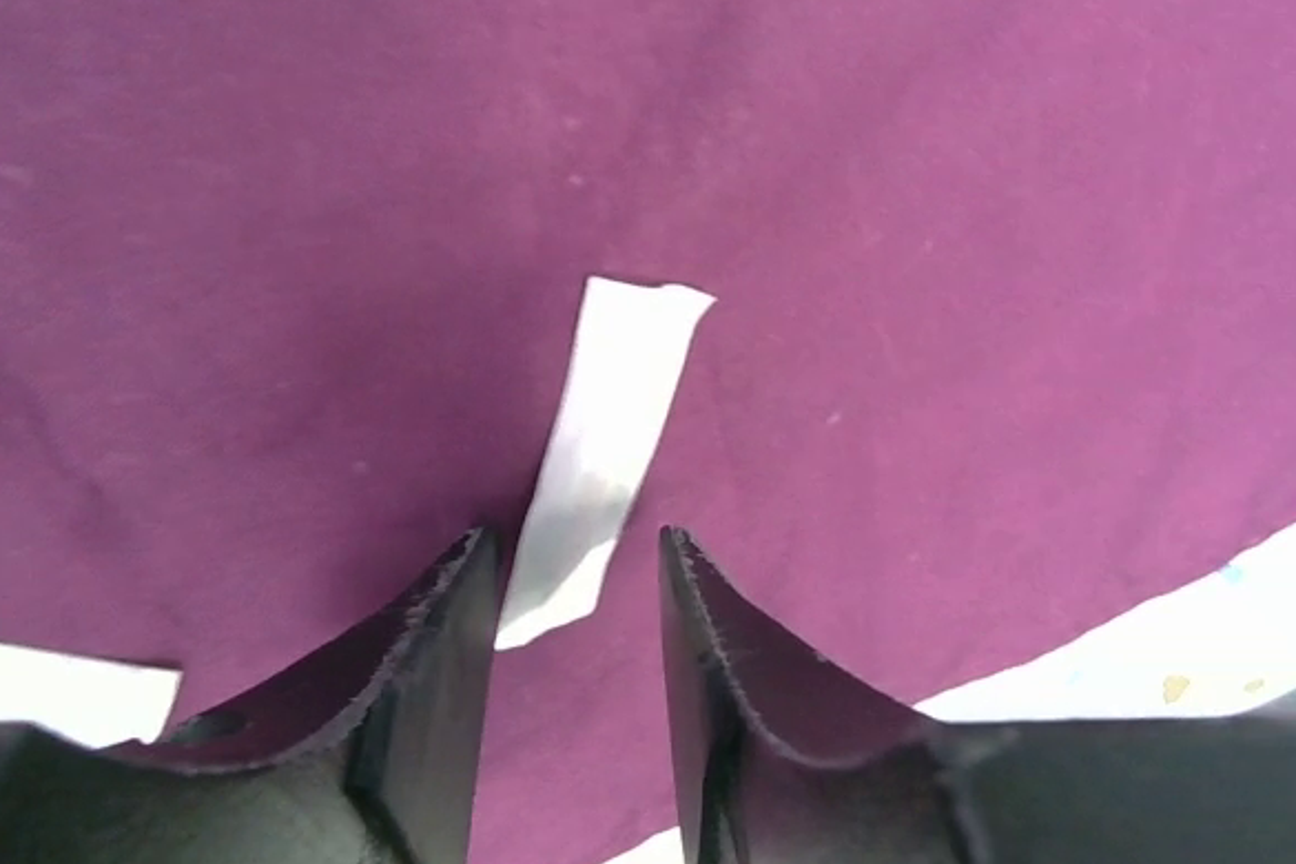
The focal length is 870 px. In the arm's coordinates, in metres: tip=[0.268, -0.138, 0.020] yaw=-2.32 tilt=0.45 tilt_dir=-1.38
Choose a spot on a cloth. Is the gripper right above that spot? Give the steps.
Cloth: pixel (282, 145)
Going straight down, the gripper lands at: (574, 522)
Offset right in the picture ≈ -0.038 m
Offset up in the picture ≈ 0.067 m
Picture right, in the arm's axes = (cos(yaw), sin(yaw)) = (cos(-2.32), sin(-2.32)) = (-0.681, -0.732)
Picture up, in the arm's axes = (-sin(yaw), cos(yaw)) = (0.732, -0.681)
Move = offset right × picture right + offset up × picture up = -0.038 × (-0.681, -0.732) + 0.067 × (0.732, -0.681) = (0.075, -0.018) m
Target = tip + move = (0.268, -0.138) + (0.075, -0.018) = (0.343, -0.156) m
Length of the move = √(0.075² + (-0.018)²) = 0.077 m
Lined up (within 0.02 m)? 0.077 ≥ 0.02, so no
